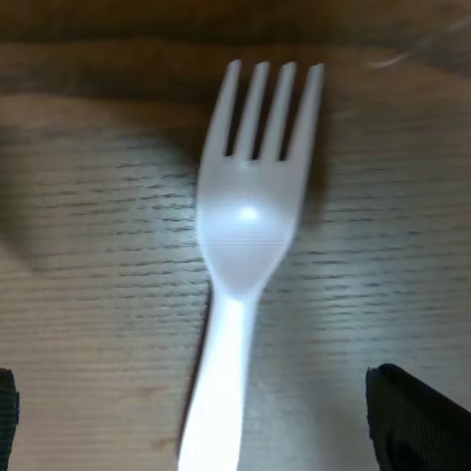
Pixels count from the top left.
Q1. Test item: indicate whether the fork at (250, 190) is located left or right of the gripper. Reply in plain English.
A1. Measured against the claw, the fork at (250, 190) lies right.

Q2. Please estimate how far the fork at (250, 190) lies ahead of the gripper tips along its pointing axis. Reply in plain English.
A2. Measured along the approach axis, the fingertips are short of the fork at (250, 190) by 3.1 cm.

Q3. As the gripper's camera sees it, which way, up or down, to aim at the fork at (250, 190)? Reply in plain English.
A3. To point straight at the fork at (250, 190), the robot's hand shifts in its camera picture up.

